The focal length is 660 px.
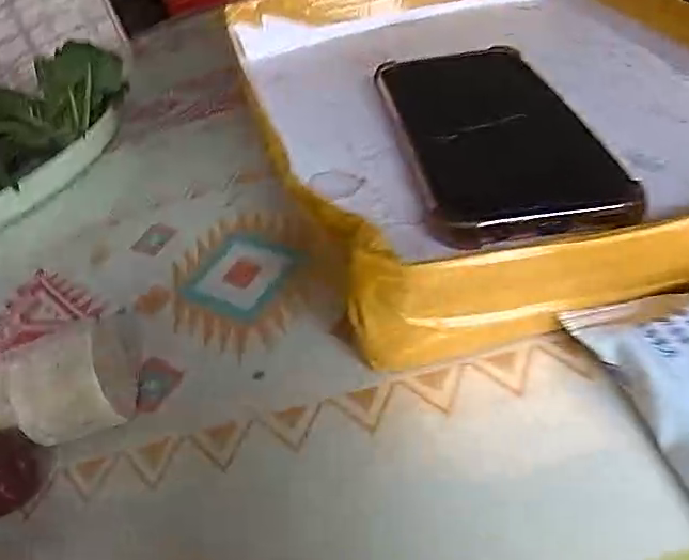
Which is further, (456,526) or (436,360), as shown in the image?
(436,360)

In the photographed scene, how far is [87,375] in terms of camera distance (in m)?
0.172

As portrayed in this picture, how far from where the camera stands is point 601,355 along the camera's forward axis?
0.169 m

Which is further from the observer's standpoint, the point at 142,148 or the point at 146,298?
the point at 142,148

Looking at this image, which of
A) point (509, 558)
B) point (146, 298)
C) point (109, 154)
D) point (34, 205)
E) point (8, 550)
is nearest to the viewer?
point (509, 558)

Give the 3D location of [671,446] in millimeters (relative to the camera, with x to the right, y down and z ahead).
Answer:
(83, 34, 146)

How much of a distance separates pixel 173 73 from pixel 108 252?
23.2cm

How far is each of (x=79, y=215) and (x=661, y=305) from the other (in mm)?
268

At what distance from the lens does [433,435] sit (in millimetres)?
170

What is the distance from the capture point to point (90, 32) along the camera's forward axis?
809mm

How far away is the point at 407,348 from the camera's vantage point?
0.180 meters

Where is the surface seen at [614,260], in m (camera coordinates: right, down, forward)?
(0.071, -0.009, 0.162)

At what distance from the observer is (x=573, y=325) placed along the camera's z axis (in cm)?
17.3

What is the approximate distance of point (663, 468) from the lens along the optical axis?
150 millimetres

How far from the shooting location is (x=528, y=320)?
0.588 ft

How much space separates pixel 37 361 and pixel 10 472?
34mm

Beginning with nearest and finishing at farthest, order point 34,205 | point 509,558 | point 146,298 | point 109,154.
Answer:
point 509,558, point 146,298, point 34,205, point 109,154

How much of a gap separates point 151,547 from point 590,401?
0.126 m

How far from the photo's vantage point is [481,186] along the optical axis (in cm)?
23.3

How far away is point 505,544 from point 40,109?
1.051 ft

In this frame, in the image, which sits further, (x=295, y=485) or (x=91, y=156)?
(x=91, y=156)

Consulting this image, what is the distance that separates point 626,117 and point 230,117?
0.689ft

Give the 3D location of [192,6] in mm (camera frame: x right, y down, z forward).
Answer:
(-441, -958, 2088)
